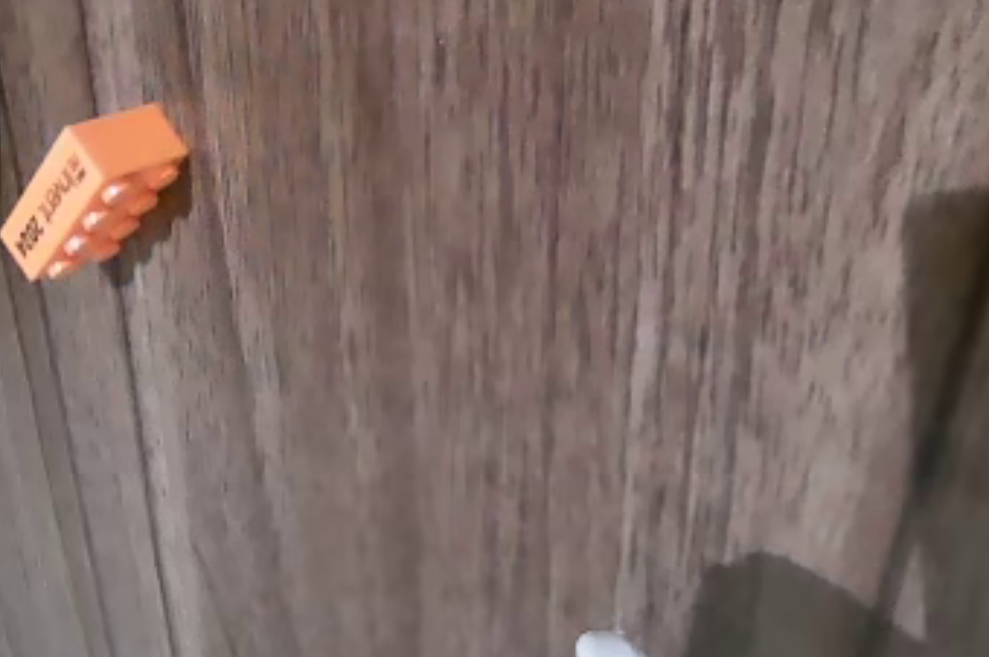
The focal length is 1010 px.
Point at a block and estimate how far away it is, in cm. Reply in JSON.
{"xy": [106, 170], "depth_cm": 15.9}
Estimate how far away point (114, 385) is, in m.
0.213
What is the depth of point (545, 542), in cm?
15.2
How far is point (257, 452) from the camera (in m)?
0.190
